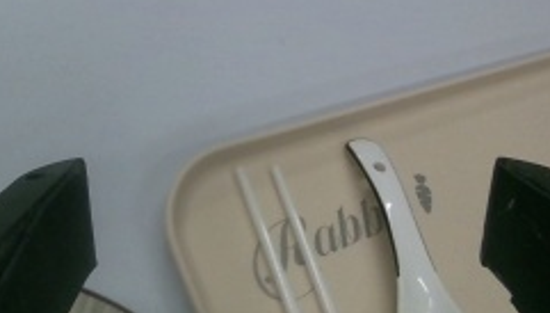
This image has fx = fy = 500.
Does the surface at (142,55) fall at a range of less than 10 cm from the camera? No.
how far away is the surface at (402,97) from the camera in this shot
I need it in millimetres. 258
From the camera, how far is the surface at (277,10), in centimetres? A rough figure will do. 27
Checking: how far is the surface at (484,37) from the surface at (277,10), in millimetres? 142
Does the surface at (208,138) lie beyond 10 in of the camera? No.
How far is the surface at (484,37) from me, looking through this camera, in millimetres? 324
